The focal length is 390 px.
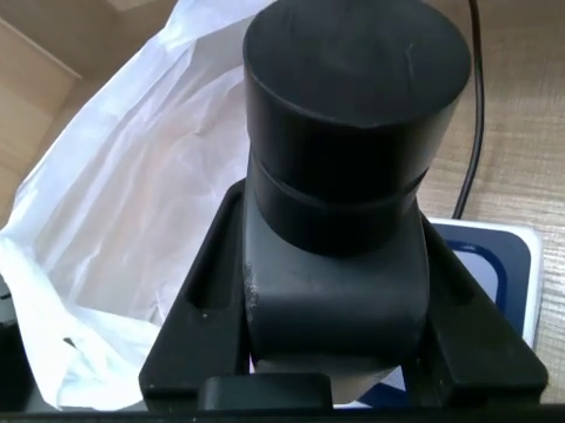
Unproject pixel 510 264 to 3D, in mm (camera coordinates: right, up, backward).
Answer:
(113, -26, -191)

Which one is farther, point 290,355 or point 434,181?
point 434,181

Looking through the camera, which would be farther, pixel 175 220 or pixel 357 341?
pixel 175 220

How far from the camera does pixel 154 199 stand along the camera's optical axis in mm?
384

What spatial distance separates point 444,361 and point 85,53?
0.75 metres

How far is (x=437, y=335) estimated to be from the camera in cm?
7.8

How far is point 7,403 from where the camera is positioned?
4.612 feet

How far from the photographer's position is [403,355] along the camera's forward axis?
0.271 ft

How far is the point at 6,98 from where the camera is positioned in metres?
0.58

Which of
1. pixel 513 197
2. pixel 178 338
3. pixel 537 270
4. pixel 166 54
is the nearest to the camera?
pixel 178 338

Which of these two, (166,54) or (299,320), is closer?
(299,320)

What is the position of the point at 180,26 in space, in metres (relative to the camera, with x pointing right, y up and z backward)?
(-0.086, 0.156, -0.321)

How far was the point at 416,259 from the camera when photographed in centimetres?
8.1

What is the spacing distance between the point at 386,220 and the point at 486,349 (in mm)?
32

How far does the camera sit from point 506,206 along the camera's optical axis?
25.7 cm

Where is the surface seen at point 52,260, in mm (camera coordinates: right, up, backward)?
(-191, -40, -315)

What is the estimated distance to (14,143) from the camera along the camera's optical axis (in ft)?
1.98

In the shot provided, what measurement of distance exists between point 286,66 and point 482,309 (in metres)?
0.07

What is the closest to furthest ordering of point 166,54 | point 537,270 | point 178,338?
point 178,338
point 537,270
point 166,54

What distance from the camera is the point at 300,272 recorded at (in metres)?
0.08

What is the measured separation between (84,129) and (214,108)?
0.402 ft

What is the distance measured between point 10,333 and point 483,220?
5.998ft

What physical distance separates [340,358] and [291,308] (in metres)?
0.02
